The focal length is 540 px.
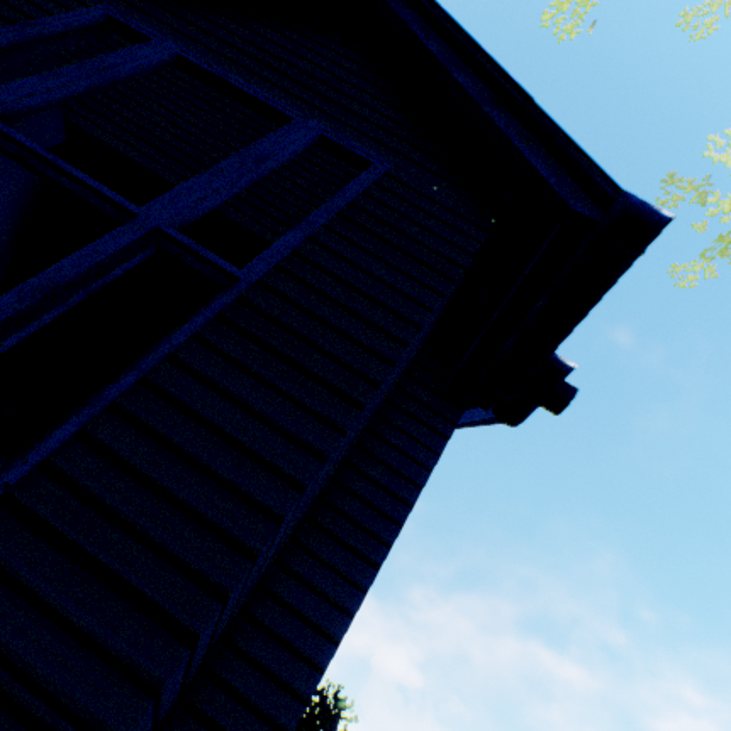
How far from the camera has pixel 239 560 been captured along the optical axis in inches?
70.2

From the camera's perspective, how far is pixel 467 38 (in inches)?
158

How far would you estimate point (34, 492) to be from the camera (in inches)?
66.9

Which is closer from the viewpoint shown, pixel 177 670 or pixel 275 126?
pixel 177 670

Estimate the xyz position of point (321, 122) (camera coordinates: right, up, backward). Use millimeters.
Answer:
(-328, 1687, -3932)

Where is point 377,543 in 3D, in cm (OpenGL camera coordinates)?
(6, -109, -325)

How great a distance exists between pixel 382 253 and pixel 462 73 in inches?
59.7

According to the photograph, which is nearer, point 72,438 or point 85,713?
point 85,713

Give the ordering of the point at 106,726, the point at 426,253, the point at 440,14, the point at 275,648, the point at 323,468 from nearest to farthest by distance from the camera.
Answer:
1. the point at 106,726
2. the point at 323,468
3. the point at 275,648
4. the point at 426,253
5. the point at 440,14

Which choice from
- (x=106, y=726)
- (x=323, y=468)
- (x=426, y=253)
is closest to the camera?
(x=106, y=726)

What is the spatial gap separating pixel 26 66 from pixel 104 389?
12.6 ft

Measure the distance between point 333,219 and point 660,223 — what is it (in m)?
1.68

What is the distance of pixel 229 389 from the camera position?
7.30 ft

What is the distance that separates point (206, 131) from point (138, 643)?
17.2 ft

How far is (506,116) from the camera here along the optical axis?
11.7 ft

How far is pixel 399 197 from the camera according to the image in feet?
11.9

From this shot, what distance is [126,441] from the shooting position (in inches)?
75.7

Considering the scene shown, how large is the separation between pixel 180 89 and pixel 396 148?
328 centimetres

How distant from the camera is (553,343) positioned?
354cm

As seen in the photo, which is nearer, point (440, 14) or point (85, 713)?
point (85, 713)

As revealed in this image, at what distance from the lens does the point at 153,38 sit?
3989 mm

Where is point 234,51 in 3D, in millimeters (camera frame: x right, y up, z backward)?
(-1012, 2370, -4238)

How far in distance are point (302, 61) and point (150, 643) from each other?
172 inches
